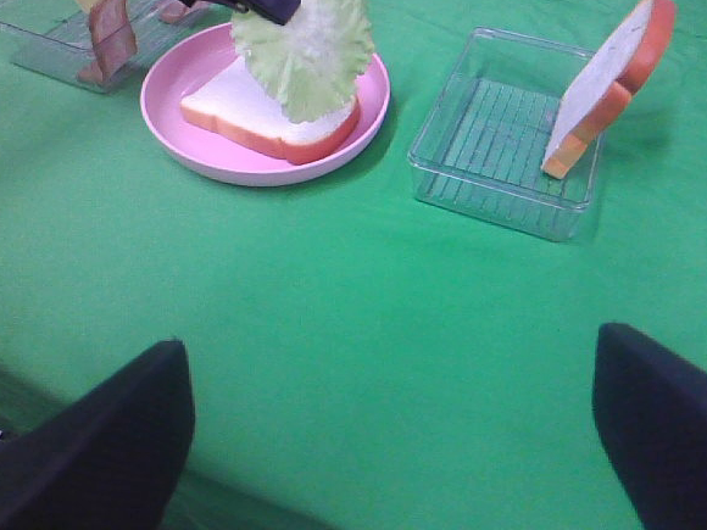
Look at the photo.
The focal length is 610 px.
Q: Up or down, going by the wrist camera, to point the end effector at the orange crust located at (653, 45)? Reply in plain English.
A: Up, in the camera frame.
Q: For alignment with the orange crust located at (653, 45), is a rightward move of the end effector required? Answer yes or no.
A: Yes.
Q: Project the fingertip-to-orange crust located at (653, 45) vector onto the approach axis: how long is it? Reply in plain English.
A: Approximately 12.5 inches.
